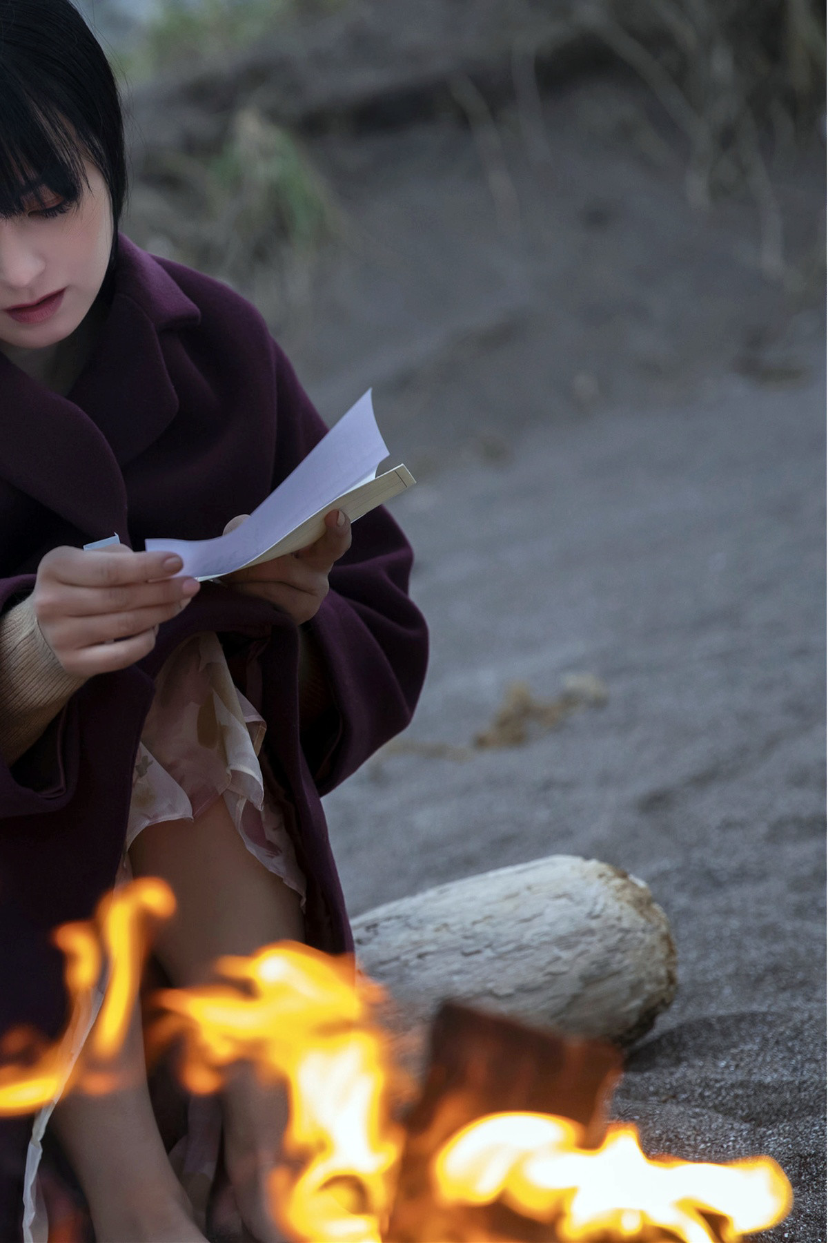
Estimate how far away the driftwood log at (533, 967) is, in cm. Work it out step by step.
Endpoints: (358, 963), (674, 944)
Actual size ≈ 27.7 cm
Size in the image = √((674 − 358)² + (963 − 944)²) = 317 px
Focal length ≈ 4530 px
Depth = focal length × actual size ÷ size in the image = 4530 × 27.7 ÷ 317 = 395.8 cm
